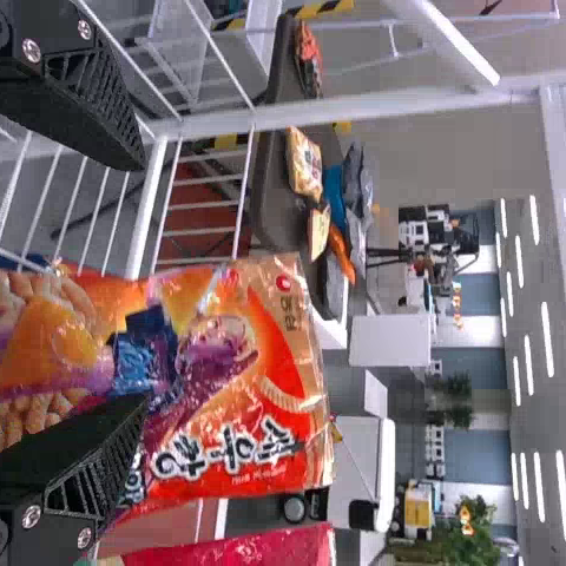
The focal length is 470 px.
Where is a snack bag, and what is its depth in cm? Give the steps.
Position in the image: (217, 342)
Edge pixels: (141, 281), (151, 508)
Span in pixels = sqrt((151 - 141)^2 + (508 - 281)^2) = 227 px
True span: about 13.9 cm
Distance = focal length * true span / span in pixels = 470 * 13.9 / 227 = 28.8 cm
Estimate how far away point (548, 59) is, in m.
1.701
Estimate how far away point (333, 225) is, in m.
1.570
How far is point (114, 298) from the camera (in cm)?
29.1
